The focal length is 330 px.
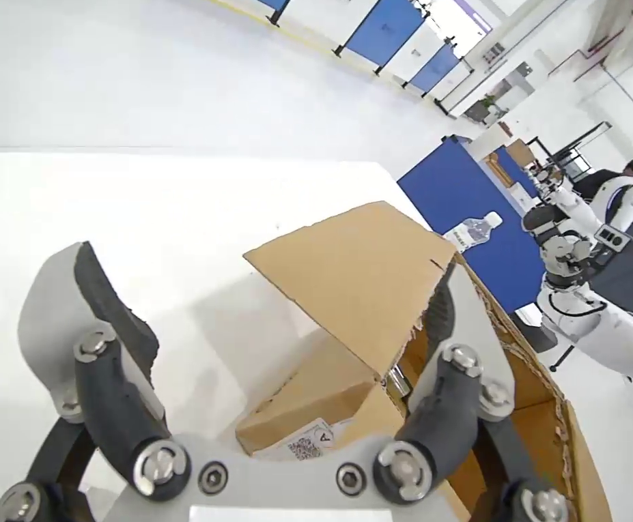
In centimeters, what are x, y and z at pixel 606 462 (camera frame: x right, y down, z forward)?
(229.2, 159.1, 263.7)

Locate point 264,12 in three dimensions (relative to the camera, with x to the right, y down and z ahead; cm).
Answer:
(-50.0, -245.8, 305.3)

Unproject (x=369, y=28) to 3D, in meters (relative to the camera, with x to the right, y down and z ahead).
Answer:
(0.693, -3.022, 4.160)

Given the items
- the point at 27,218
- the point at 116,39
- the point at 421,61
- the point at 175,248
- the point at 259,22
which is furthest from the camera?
the point at 421,61

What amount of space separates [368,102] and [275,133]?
240.0 centimetres

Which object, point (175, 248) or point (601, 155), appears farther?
point (601, 155)

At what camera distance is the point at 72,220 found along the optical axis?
27.5cm

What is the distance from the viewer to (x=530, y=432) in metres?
0.407

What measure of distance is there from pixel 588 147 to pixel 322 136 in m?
6.008

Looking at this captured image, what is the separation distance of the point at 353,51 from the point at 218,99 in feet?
11.122

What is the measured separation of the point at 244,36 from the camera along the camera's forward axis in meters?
2.586

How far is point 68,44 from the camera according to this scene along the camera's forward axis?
1223 mm

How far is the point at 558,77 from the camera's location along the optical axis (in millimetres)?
6017

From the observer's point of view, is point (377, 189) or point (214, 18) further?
point (214, 18)

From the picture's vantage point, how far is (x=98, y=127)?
3.724ft

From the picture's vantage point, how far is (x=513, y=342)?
1.428 feet

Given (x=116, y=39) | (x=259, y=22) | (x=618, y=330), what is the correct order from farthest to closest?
(x=259, y=22) → (x=116, y=39) → (x=618, y=330)

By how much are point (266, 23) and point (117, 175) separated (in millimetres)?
3670

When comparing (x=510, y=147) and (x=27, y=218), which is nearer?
(x=27, y=218)

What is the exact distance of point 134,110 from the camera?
1.304 m

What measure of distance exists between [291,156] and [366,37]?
3.348m

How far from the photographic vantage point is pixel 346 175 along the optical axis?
76.3 centimetres

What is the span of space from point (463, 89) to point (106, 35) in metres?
6.546
